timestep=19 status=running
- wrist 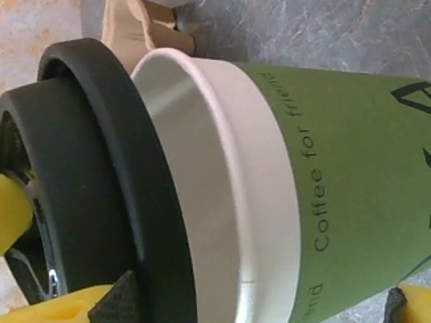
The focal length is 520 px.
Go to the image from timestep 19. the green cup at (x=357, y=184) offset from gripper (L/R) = Right by 23 mm
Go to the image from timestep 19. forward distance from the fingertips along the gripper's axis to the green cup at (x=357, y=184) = 34 mm
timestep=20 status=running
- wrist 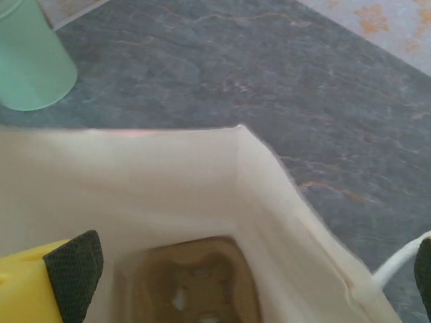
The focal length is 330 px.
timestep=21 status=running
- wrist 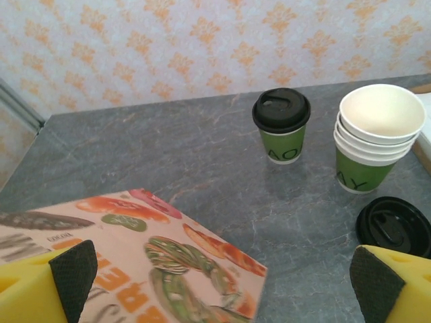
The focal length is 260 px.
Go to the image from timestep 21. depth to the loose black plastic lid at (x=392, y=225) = 352 mm
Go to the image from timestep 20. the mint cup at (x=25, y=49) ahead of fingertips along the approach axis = 299 mm
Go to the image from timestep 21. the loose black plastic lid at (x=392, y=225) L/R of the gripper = Right
